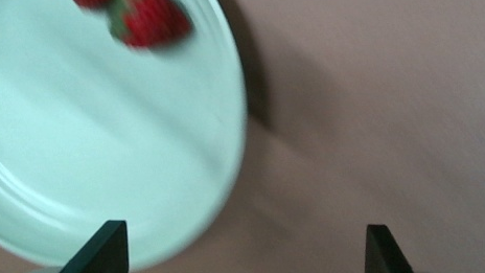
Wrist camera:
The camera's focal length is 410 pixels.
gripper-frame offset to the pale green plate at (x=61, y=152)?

Left: 11.2 centimeters, up: 2.2 centimeters and forward: 7.0 centimeters.

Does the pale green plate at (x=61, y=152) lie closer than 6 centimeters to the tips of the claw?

No.

